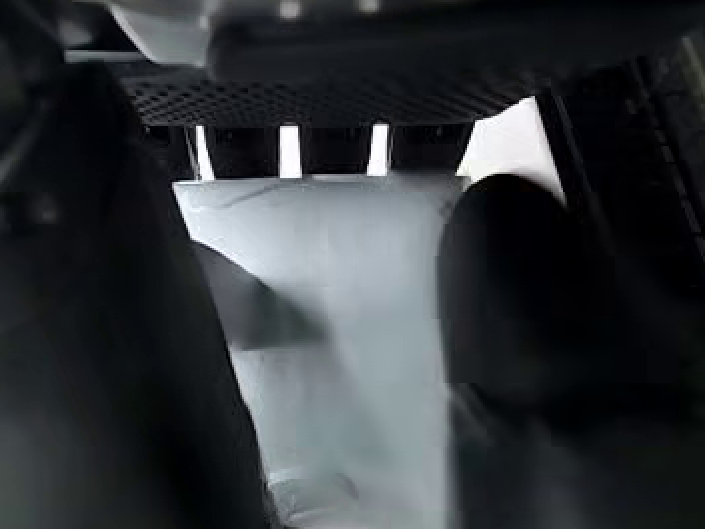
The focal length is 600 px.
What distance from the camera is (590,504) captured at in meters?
0.070

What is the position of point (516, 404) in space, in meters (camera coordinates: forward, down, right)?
(0.081, 0.019, 0.022)

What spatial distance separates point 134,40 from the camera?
0.191 ft

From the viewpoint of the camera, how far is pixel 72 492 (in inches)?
2.26

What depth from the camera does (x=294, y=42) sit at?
58 mm

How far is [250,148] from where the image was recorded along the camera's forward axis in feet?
0.373

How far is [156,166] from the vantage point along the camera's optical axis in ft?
0.200

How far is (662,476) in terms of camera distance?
7.1 cm

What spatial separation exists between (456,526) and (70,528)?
0.204 feet

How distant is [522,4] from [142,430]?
0.053m

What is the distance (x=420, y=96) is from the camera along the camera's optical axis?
8.2 cm

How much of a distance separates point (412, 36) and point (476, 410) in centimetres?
5.1

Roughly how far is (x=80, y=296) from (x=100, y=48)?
0.084 feet

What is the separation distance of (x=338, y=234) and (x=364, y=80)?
3.2cm

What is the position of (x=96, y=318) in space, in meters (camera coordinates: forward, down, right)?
(0.054, 0.005, -0.024)

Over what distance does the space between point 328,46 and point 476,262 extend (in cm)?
3.8

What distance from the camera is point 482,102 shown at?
0.271ft

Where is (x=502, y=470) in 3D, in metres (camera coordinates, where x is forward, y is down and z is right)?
(0.078, 0.027, 0.019)
